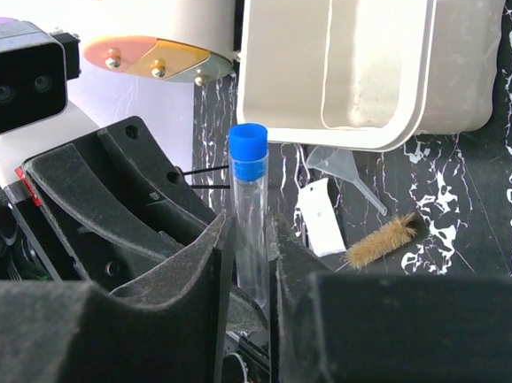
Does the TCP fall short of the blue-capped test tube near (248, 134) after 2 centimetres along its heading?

no

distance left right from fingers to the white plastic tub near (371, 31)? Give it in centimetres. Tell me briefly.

12.9 centimetres to the right or so.

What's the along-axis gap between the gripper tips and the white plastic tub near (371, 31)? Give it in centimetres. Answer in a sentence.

It's 32.1 centimetres.

